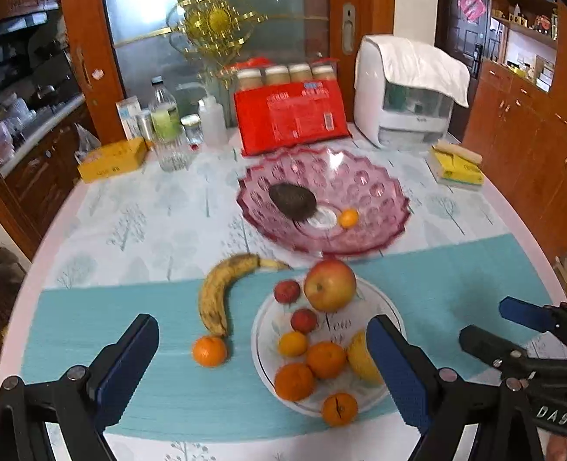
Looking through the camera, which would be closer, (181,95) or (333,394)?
(333,394)

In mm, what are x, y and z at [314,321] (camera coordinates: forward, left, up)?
(305, -38, -108)

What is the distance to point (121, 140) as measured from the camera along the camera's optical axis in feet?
2.261

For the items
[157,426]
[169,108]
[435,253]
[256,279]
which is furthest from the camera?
[169,108]

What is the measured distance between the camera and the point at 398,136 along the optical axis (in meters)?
0.630

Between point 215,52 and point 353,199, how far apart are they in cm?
53.2

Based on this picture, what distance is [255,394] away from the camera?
0.862 ft

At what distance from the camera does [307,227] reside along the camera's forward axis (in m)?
0.447

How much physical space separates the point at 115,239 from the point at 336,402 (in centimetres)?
44.5

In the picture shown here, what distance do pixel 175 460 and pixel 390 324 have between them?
0.935ft

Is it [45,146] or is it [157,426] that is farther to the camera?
[45,146]

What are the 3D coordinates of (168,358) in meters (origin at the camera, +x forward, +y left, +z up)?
(0.286, 0.143, -0.161)

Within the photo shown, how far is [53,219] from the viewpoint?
43.73 inches

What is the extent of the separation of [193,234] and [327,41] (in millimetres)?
635

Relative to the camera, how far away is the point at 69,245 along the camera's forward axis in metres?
0.414

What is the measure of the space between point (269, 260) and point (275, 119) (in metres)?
0.345

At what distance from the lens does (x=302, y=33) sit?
1.978 ft

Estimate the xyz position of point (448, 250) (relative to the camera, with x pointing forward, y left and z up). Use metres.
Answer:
(0.417, -0.300, -0.031)

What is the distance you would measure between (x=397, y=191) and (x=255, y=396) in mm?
376

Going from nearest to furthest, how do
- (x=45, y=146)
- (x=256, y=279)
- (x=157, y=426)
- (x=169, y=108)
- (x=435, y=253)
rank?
(x=157, y=426) → (x=256, y=279) → (x=435, y=253) → (x=169, y=108) → (x=45, y=146)

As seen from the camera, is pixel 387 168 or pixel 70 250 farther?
pixel 387 168

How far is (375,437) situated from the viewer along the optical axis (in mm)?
223

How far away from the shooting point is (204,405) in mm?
250
